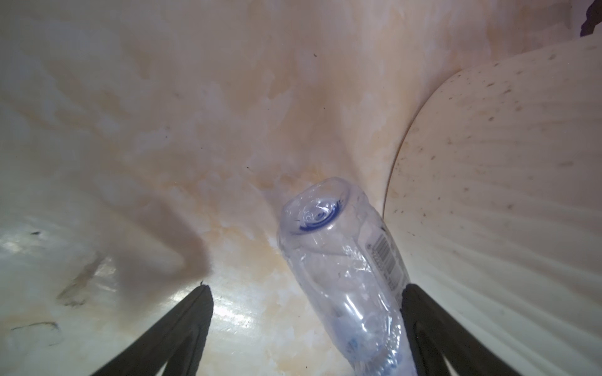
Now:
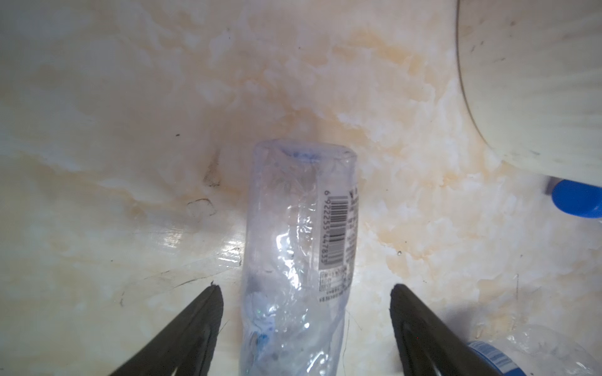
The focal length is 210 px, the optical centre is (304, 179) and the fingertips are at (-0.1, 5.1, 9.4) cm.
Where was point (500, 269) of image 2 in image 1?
out of view
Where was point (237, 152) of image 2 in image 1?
[130, 264]
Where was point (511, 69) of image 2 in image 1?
[418, 246]
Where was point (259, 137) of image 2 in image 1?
[168, 249]
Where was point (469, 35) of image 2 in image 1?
[395, 199]
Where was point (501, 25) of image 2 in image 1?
[416, 210]
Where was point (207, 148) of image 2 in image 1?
[82, 254]
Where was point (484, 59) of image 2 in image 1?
[402, 225]
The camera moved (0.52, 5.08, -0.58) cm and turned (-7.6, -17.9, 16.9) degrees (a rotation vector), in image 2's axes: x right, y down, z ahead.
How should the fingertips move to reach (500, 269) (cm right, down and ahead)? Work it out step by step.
Same point in image 1: out of view, so can't triangulate
Depth ≈ 19.6 cm
Right of the camera ≈ 18.4 cm
Down from the camera ≈ 8.0 cm
From the fingertips = (right, down, depth) − fingertips = (18.4, 8.0, 19.6) − (-0.1, 5.1, 9.4) = (18.5, 2.9, 10.2) cm
Is that point where the fingertips would close? no
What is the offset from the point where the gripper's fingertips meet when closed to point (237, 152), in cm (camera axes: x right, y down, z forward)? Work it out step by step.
Same point in image 1: (130, 264)
Lens distortion: small
With the camera's turn undone = (130, 264) rotated by (7.6, 17.9, -16.9) degrees = (245, 252)
Shift in y = 252 − 152 = 100 px
Pixels from centre = 252 − 179 = 73 px
Depth = (focal length × move down − pixels from centre × move ahead) ÷ shift = (210 × 5.08 − 73 × (-0.58)) ÷ 100 = (1066.8 − (-42.34)) ÷ 100 = 1109.14 ÷ 100 = 11.1 cm
Right of the camera = (x − centre x) × depth ÷ focal length = (237 − 304) × 11.1 ÷ 210 = -3.5 cm
Down from the camera = (y − centre y) × depth ÷ focal length = (152 − 179) × 11.1 ÷ 210 = -1.4 cm
From the fingertips = (right, down, depth) − fingertips = (-3.5, -1.4, 11.1) − (-0.1, 5.1, 9.4) = (-3.4, -6.5, 1.7) cm
Is that point where the fingertips would close? no
